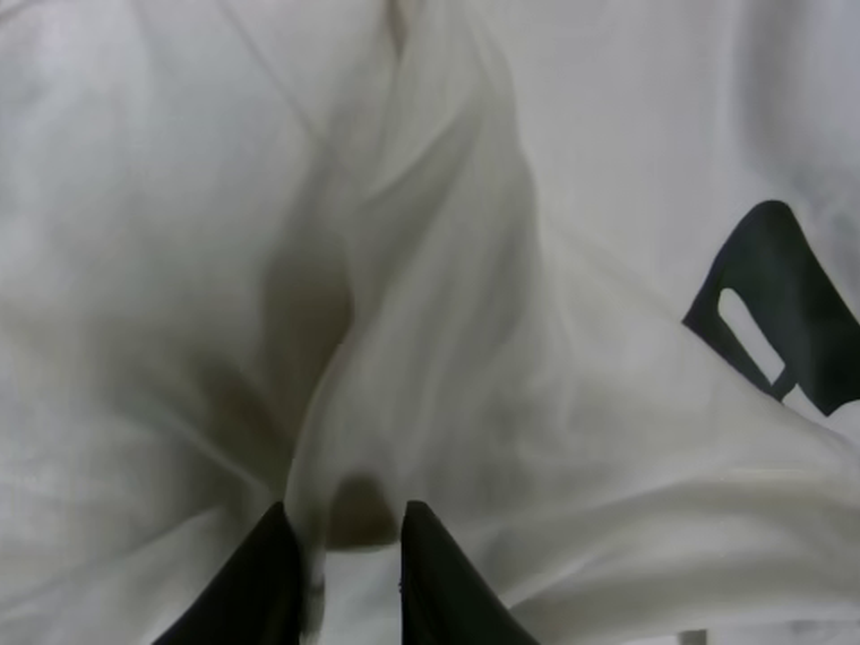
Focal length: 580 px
[request] Should the jaws be shifted right to match up with the white fabric at (x=201, y=278)? Answer yes or no.
[reply] No
[request] How far does the arm still need to advance before the fingertips are even with the white fabric at (x=201, y=278)? Tell me briefly.
[reply] 0.5 inches.
[request] Looking at this wrist-camera photo, should the end effector go up or down to be pointed right at the white fabric at (x=201, y=278)? Tell me briefly.
[reply] Up, toward the white fabric at (x=201, y=278).
